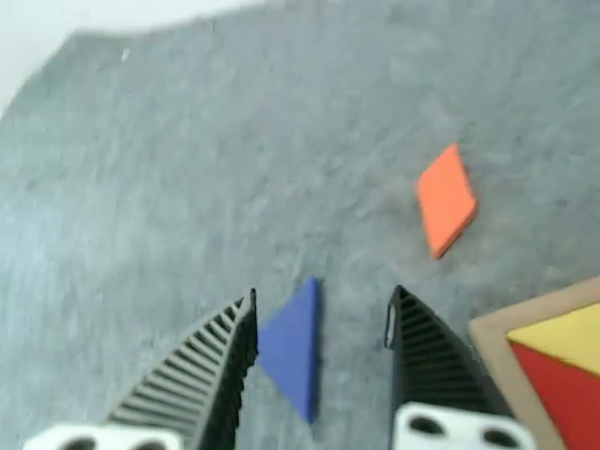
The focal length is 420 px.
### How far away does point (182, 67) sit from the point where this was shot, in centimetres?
38.3 cm

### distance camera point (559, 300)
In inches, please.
6.9 in

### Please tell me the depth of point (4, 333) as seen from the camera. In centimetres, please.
27.0 cm

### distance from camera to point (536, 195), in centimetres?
21.4 cm

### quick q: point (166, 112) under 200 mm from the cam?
No

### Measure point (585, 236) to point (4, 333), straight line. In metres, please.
0.334 m

